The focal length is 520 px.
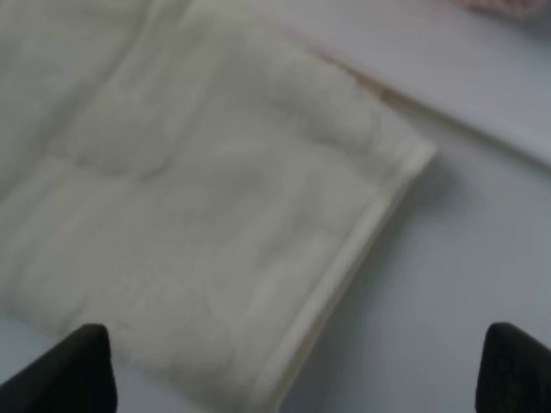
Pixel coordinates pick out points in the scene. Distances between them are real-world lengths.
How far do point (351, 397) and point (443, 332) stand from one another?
1.55 inches

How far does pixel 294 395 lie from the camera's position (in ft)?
0.606

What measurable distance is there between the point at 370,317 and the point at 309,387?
0.032 meters

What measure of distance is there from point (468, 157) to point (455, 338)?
0.210 feet

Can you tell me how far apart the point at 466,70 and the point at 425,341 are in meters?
0.097

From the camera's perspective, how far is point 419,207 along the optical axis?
187 millimetres

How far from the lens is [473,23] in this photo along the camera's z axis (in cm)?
18.9

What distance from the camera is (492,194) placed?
0.188m

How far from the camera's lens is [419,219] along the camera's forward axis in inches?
7.37

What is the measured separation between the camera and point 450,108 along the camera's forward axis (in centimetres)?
18.8

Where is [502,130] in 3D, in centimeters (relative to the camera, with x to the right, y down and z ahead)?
(8.0, -2.8, 18.9)

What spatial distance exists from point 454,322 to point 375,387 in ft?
0.117

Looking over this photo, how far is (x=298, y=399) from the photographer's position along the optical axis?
0.182 m

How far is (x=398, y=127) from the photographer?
0.182 meters

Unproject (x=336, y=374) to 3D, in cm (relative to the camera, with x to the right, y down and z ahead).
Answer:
(2.0, 5.7, 18.2)

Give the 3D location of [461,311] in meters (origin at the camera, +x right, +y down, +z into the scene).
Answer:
(0.065, 0.036, 0.186)

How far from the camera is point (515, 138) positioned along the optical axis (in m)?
0.189

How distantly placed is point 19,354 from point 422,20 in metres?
0.180
